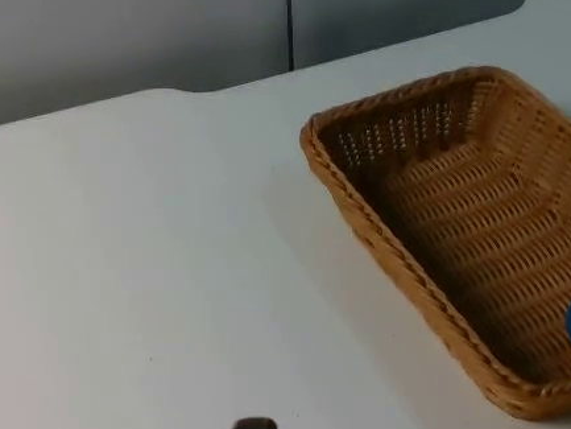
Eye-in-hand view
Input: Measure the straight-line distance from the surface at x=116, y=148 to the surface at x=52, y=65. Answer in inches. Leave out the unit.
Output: 4.2
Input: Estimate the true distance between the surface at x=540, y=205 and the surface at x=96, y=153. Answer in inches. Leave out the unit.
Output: 14.3
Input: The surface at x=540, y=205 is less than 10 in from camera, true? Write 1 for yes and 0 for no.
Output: 0
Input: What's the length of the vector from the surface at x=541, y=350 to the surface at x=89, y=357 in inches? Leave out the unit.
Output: 11.5
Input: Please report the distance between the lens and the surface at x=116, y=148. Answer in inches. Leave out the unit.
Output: 27.5
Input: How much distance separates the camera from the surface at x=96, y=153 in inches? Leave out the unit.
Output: 27.3
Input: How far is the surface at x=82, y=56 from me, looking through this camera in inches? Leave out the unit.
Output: 29.2
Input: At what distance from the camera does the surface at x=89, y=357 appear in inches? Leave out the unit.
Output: 21.0
